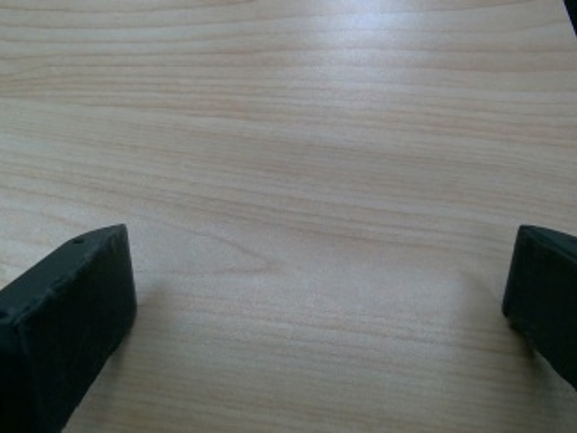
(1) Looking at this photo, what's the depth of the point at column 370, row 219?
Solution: about 4.3 in
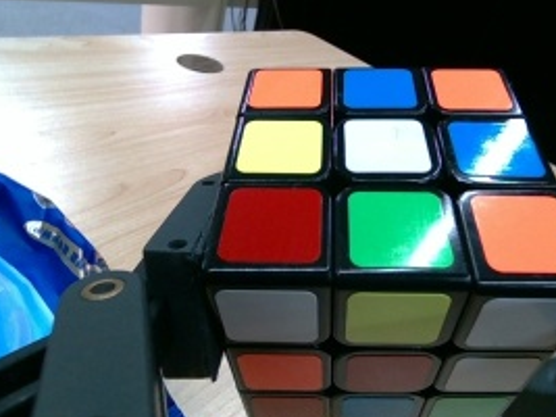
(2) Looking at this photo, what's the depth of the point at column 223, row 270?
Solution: about 2.7 in
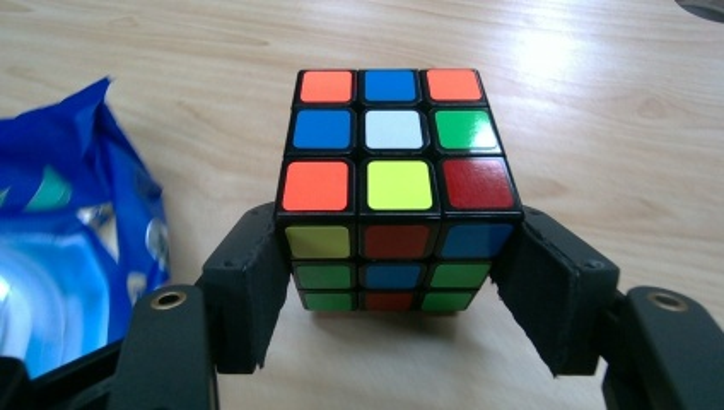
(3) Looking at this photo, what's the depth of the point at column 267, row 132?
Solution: about 7.1 in
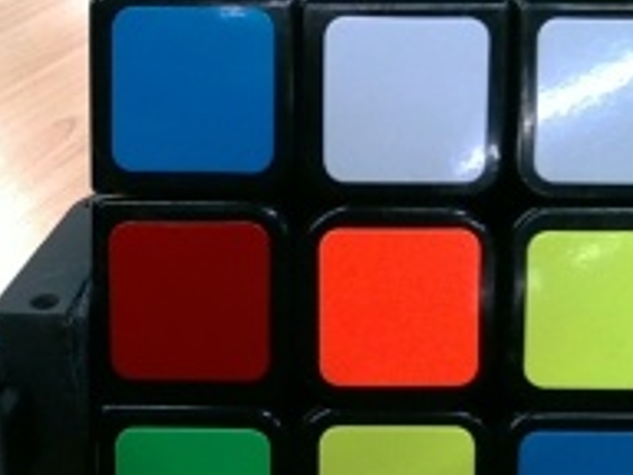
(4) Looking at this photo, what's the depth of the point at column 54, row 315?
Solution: about 2.7 in
